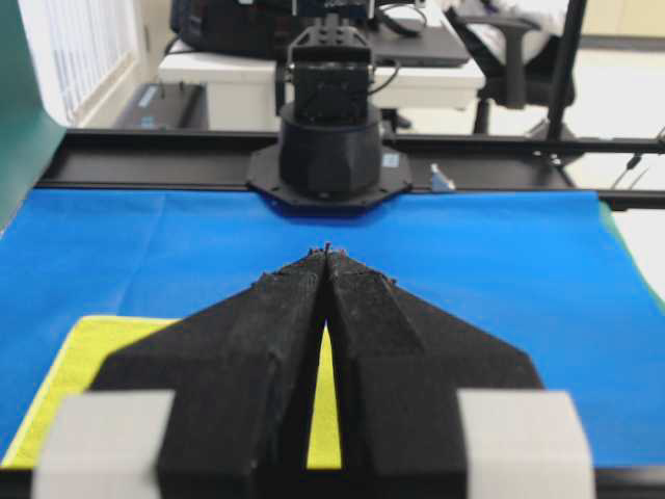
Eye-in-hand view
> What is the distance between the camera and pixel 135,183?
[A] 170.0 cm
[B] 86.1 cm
B
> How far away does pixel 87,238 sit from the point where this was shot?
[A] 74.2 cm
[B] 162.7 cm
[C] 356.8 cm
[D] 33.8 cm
A
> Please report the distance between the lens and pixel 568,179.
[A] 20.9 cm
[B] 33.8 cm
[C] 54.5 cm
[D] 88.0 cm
D
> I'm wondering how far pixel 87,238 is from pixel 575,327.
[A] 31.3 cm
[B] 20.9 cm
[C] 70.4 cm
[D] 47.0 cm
C
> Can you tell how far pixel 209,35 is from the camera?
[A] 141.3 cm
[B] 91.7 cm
A
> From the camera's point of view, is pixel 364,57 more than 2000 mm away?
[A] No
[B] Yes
A
